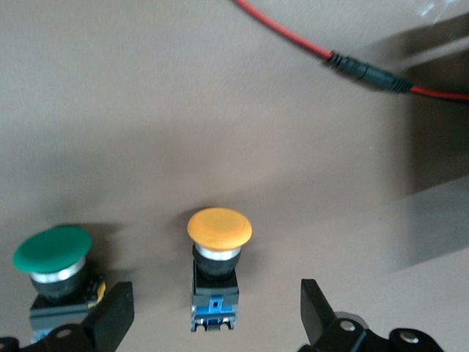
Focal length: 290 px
Query: sideways + vertical offset from gripper axis to the orange-yellow button at (x=218, y=253)
Answer in millimetres.
Result: Left 0 mm, up 19 mm.
Query: Which direction and how far sideways to align the fingertips with the green button at (x=53, y=265) in millimetres?
Result: Left 92 mm.
Query: Seen from my wrist camera, is the green button at (x=53, y=265) above or below my line, and how far in millimetres?
Result: Up 15 mm.
